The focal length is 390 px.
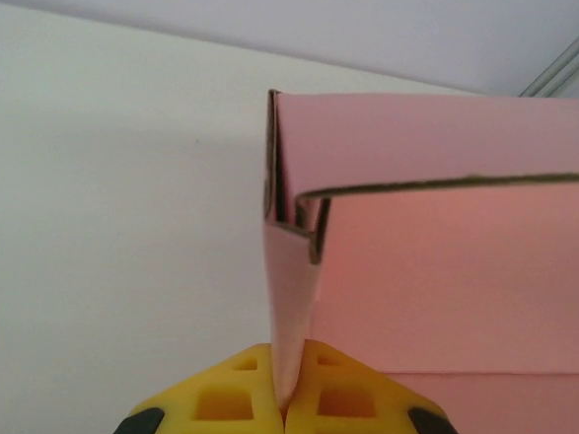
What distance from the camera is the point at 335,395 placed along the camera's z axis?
2.80 inches

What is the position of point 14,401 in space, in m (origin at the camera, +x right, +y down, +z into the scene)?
(-0.158, 0.106, 0.216)

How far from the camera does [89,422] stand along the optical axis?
0.224m

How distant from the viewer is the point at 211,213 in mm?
336

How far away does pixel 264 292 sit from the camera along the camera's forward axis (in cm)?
31.2

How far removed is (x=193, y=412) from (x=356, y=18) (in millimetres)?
547

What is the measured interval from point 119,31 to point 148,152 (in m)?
0.174

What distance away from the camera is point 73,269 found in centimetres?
26.8

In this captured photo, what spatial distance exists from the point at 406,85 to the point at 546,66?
273 millimetres

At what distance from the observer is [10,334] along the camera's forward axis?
0.766 feet

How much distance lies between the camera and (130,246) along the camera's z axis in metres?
0.293

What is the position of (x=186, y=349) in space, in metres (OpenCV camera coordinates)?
(-0.072, 0.092, 0.266)

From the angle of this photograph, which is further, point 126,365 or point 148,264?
point 148,264

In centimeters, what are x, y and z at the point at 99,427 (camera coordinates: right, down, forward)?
(-11.3, 12.5, 22.4)

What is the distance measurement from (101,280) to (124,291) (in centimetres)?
1.8

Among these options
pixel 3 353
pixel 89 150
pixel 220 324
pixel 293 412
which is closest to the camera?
pixel 293 412

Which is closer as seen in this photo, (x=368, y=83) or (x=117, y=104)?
(x=117, y=104)

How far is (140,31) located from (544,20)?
567mm

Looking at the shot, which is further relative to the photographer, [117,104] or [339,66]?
[339,66]

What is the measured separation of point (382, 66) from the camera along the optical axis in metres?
0.592

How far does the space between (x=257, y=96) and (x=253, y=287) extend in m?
0.238

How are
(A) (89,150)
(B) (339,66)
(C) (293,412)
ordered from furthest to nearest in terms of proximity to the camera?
(B) (339,66) > (A) (89,150) > (C) (293,412)

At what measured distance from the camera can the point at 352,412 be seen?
7.2cm
